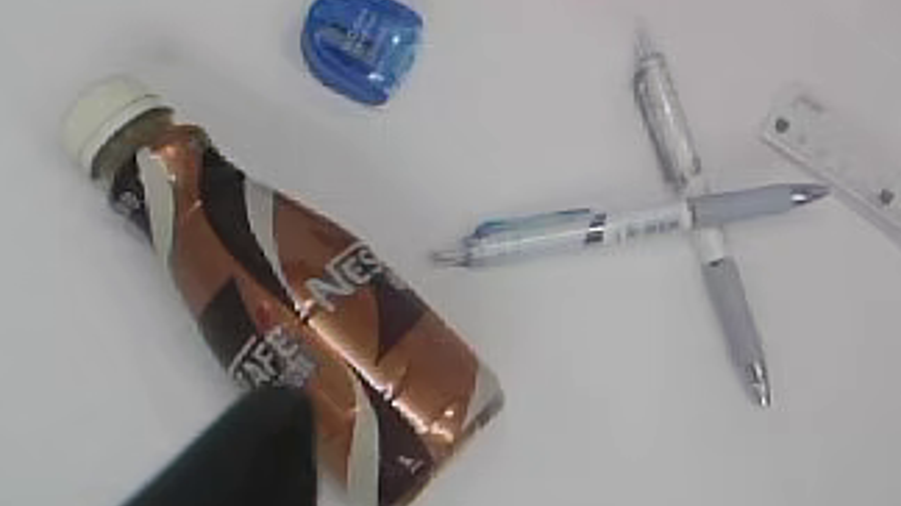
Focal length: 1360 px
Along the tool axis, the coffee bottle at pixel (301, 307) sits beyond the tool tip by 10.4 in.
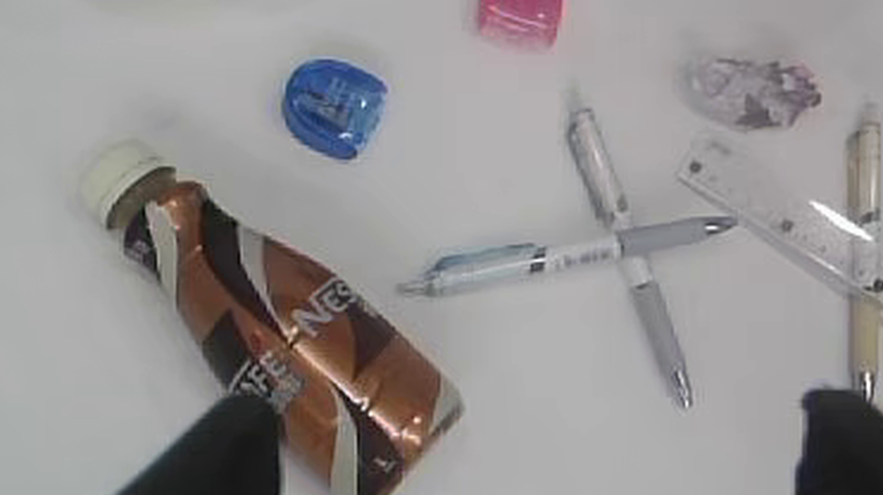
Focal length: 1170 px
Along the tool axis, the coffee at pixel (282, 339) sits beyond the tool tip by 10.3 in.
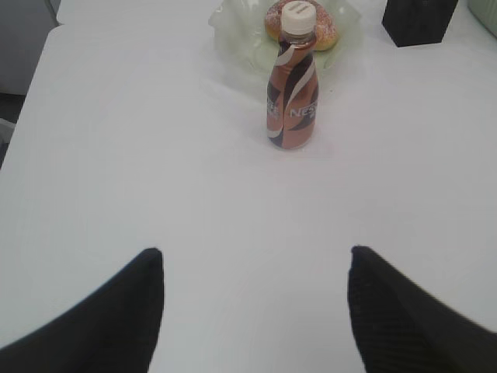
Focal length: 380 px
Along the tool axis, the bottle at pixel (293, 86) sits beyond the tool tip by 11.8 in.
